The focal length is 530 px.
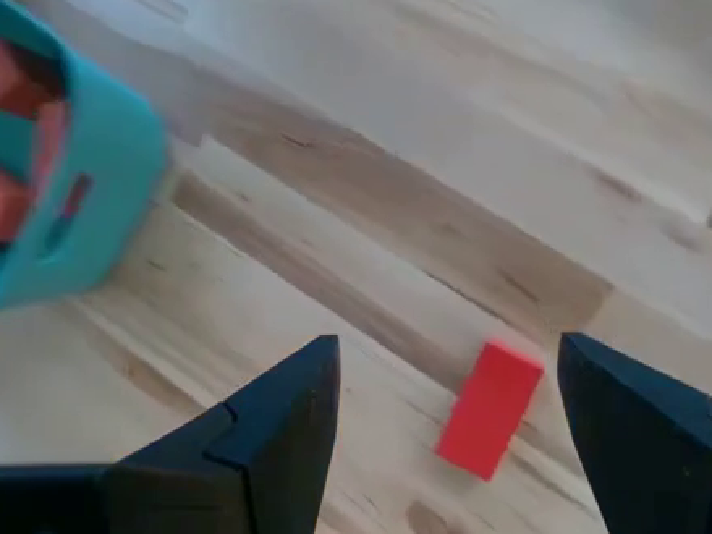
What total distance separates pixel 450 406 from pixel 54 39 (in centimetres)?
24.8

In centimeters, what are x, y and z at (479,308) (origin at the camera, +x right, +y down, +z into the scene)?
(6.3, 2.1, 25.9)

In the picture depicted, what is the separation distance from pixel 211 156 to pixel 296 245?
73mm

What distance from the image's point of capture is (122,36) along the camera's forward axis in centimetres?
32.4

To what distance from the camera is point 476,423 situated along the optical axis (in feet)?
0.804

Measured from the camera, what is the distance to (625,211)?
238mm

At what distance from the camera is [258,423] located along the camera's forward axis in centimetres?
7.0

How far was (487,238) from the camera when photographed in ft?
0.846

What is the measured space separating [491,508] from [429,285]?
116mm

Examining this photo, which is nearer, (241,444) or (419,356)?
(241,444)

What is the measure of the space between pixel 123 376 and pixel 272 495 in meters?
0.284

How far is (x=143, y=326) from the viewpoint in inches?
12.54

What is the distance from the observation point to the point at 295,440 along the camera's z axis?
0.077 m

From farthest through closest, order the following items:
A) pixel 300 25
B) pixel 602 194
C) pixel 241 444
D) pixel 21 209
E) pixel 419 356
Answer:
1. pixel 21 209
2. pixel 300 25
3. pixel 419 356
4. pixel 602 194
5. pixel 241 444

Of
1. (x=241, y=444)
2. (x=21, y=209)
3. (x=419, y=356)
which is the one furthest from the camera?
(x=21, y=209)

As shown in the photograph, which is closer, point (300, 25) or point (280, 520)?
point (280, 520)

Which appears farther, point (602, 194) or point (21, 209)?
point (21, 209)

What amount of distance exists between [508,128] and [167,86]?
19.8cm

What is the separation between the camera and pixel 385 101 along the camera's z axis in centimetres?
27.4

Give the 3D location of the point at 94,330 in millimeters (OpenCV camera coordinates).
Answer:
(-155, 38, 328)

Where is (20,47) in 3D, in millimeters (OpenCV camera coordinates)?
(-189, -124, 314)

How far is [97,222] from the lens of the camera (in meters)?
0.279

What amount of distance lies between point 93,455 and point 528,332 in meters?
0.266
